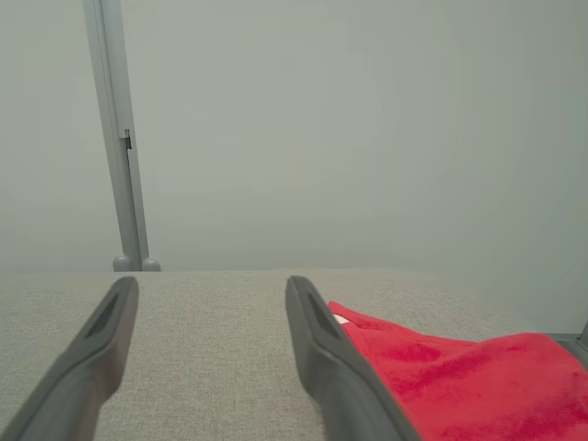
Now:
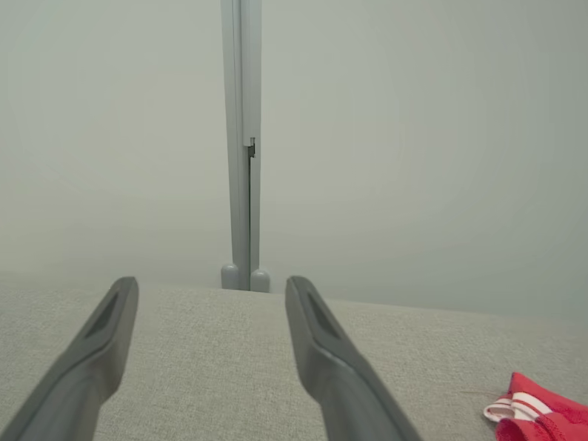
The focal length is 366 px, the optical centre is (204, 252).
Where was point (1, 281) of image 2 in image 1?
out of view
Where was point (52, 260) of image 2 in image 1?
out of view
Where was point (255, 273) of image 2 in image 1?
[146, 261]
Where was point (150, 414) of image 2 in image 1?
[9, 381]
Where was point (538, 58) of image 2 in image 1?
[356, 55]
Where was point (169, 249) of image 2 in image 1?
[58, 246]
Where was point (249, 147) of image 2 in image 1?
[125, 138]
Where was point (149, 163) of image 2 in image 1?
[25, 159]
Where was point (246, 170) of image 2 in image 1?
[125, 161]
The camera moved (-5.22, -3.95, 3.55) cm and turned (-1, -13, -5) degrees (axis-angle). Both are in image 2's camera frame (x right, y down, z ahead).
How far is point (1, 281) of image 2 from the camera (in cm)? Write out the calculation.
Same point in image 1: out of view, so can't triangulate
Depth ≈ 53.1 cm
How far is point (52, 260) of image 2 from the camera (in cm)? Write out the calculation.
Same point in image 1: out of view, so can't triangulate
Depth ≈ 92.7 cm
